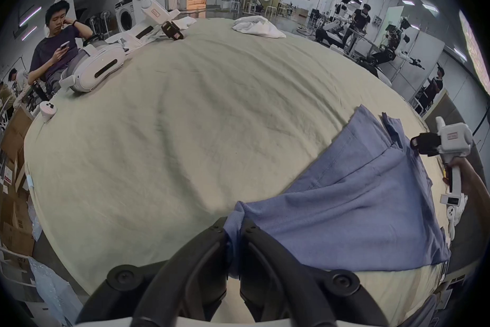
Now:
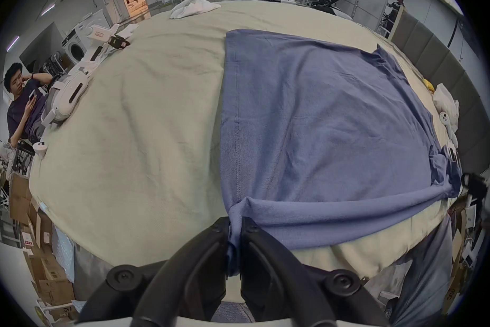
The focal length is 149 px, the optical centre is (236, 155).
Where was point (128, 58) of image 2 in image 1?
[178, 55]
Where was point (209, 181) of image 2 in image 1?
hidden
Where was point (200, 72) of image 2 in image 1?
[271, 125]
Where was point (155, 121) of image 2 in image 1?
[204, 178]
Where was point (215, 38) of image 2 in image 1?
[286, 80]
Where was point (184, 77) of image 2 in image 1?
[250, 124]
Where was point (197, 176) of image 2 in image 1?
hidden
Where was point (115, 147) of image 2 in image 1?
[136, 185]
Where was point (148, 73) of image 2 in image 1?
[201, 91]
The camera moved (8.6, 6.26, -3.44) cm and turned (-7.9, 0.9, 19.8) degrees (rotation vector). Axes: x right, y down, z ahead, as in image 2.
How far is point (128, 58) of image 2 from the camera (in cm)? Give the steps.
Same point in image 1: (178, 55)
Lens distortion: too large to triangulate
Estimated depth ~ 30.8 cm
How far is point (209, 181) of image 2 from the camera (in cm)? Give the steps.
Same point in image 1: hidden, so can't triangulate
Estimated depth ~ 15.7 cm
